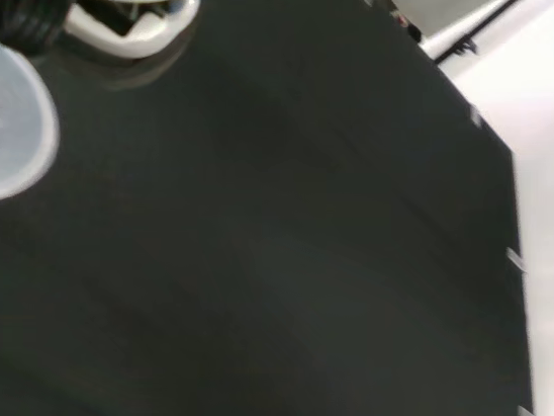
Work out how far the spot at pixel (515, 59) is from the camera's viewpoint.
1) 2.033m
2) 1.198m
2

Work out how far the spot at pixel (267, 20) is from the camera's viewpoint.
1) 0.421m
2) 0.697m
2

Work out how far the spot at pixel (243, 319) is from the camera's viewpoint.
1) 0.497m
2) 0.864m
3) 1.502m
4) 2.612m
1

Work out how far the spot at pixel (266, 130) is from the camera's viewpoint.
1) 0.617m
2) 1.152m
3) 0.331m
1

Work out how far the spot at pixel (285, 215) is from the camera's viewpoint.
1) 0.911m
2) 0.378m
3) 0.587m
3

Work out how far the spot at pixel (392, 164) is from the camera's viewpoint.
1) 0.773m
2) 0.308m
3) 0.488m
1

